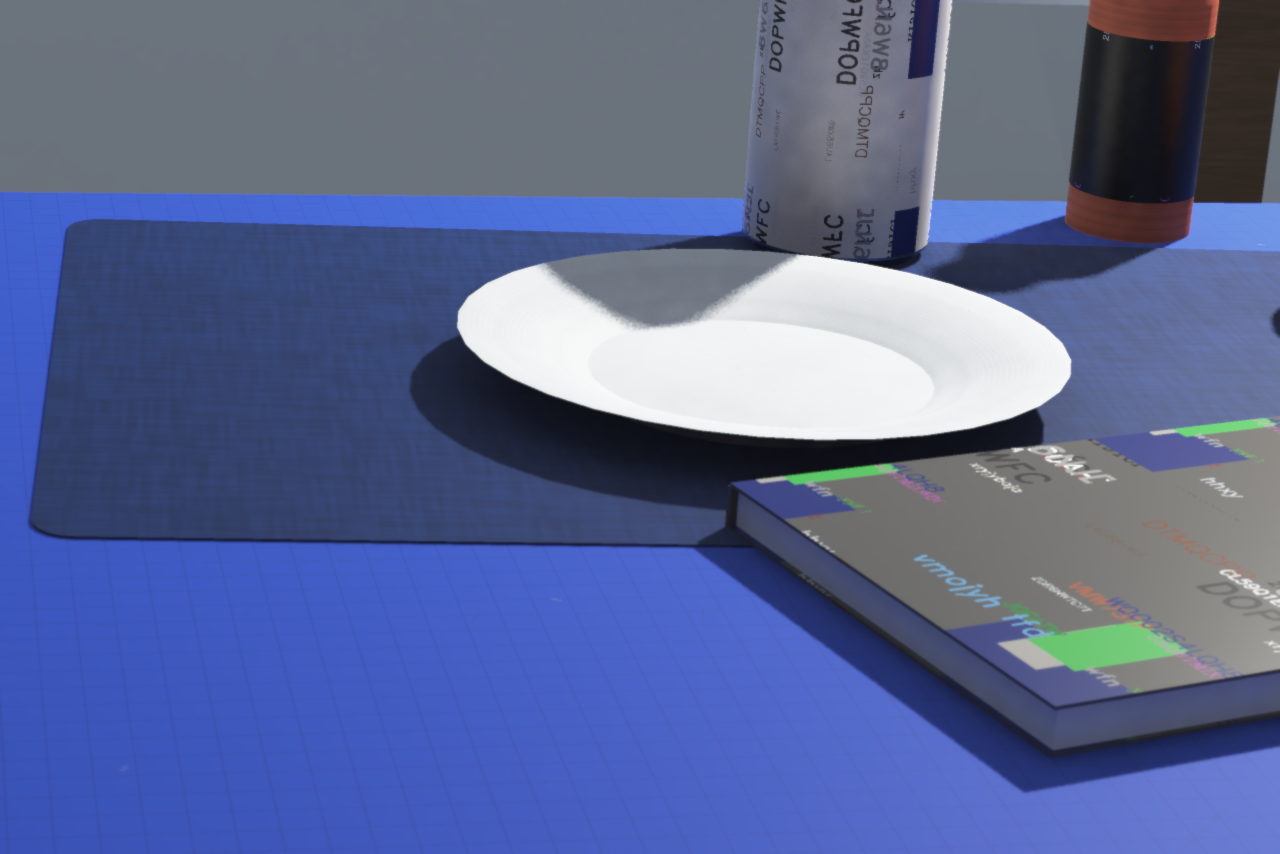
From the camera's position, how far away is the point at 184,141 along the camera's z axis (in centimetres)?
444.8

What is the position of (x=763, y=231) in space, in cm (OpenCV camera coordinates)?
(4.3, -6.8, 110.6)

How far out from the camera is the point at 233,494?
856mm

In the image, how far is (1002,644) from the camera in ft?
2.49

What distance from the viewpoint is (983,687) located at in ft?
2.48

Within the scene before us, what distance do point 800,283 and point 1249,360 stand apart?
147 millimetres

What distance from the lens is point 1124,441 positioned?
2.973 ft

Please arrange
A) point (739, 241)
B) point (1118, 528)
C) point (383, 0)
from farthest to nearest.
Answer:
point (383, 0)
point (739, 241)
point (1118, 528)

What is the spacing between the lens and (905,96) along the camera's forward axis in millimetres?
1082

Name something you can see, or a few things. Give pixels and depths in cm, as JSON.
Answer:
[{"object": "plate", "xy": [764, 346], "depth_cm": 99.8}]

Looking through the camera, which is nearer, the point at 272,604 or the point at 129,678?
the point at 129,678

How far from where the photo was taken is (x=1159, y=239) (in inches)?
45.78

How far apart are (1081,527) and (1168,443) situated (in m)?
0.08

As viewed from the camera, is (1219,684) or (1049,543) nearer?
(1219,684)

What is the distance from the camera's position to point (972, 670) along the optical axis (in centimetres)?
76.0

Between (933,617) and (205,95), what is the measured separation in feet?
13.24

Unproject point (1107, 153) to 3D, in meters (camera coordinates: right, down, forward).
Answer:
(0.170, -0.099, 1.155)

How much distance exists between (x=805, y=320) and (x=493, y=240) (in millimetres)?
136
